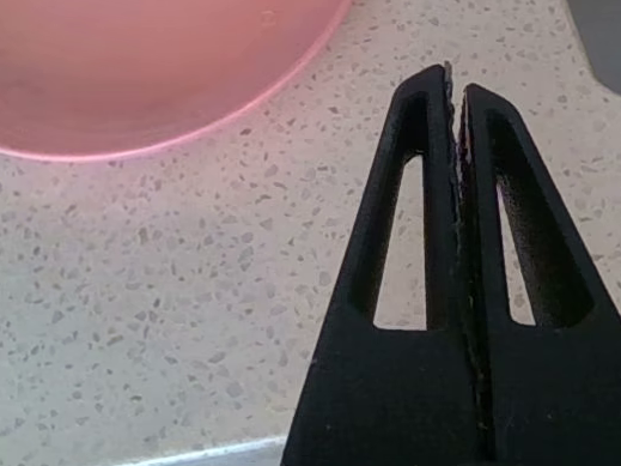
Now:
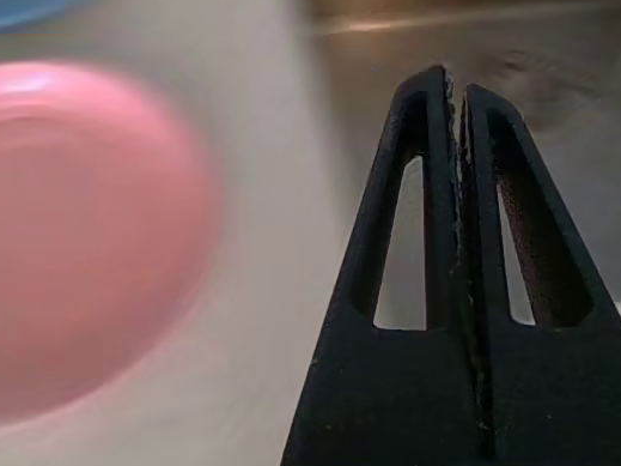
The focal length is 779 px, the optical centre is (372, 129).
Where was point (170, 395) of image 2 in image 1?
[312, 148]
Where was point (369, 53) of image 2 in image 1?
out of view
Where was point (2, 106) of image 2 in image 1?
out of view
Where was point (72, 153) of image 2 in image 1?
out of view
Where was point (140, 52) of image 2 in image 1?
out of view
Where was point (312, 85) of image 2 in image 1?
out of view
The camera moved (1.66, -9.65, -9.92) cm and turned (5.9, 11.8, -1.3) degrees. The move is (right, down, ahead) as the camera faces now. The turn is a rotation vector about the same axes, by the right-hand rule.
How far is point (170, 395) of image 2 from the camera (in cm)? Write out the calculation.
In image 1: (312, 148)
Lens distortion: small
Corrected for the turn = (312, 148) rotated by (-5.9, -11.8, 1.3) degrees = (143, 228)
Disparity in y = 228 − 395 = -167 px
Pixels from centre = 228 − 129 = 99 px
Depth = (focal length × move down − pixels from centre × move ahead) / disparity = (779 × (-9.65) − 99 × (-9.92)) / (-167) = (-7517.35 − (-982.08)) / (-167) = -6535.27 / (-167) = 39.1 cm
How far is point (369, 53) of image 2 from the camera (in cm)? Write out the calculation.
In image 1: out of view, so can't triangulate
Depth ≈ 79.7 cm
